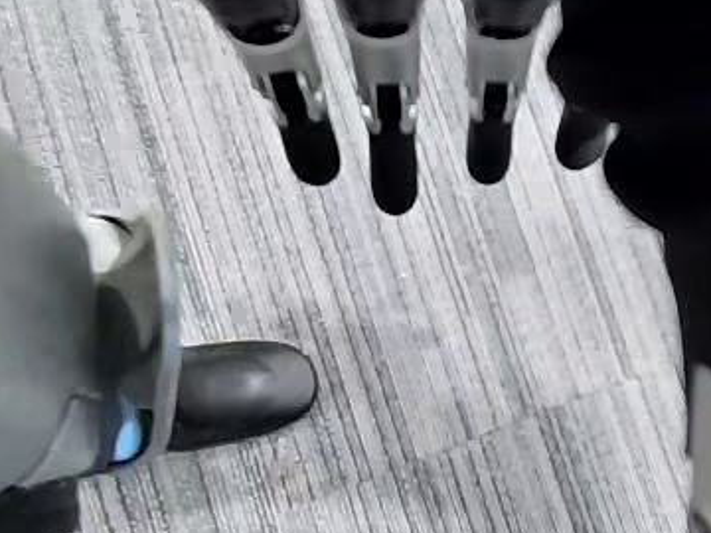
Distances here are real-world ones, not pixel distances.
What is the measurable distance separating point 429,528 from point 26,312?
0.385 metres

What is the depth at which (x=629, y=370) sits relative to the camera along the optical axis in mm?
476

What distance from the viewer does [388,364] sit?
0.458 meters

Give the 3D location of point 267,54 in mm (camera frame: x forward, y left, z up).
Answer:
(136, 18, 45)

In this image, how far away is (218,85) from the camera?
499mm

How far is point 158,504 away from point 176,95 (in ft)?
0.977

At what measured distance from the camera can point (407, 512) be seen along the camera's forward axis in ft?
1.419

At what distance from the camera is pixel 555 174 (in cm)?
51.2

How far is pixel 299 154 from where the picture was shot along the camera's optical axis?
17.8 centimetres

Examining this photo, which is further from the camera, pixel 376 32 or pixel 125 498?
pixel 125 498

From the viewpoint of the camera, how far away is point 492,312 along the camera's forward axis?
477mm

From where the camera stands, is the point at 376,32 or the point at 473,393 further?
the point at 473,393

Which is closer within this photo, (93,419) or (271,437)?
(93,419)

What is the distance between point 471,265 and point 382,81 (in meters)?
0.348

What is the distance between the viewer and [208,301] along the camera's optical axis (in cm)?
45.5

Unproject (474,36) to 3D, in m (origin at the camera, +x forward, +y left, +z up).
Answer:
(0.142, -0.029, 0.054)

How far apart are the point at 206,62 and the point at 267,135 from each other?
7.3cm

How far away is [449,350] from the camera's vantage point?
46.5 centimetres

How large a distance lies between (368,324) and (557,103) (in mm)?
266

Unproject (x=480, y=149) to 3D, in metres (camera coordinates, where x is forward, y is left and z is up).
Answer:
(0.181, -0.039, 0.036)

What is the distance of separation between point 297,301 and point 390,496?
0.162m
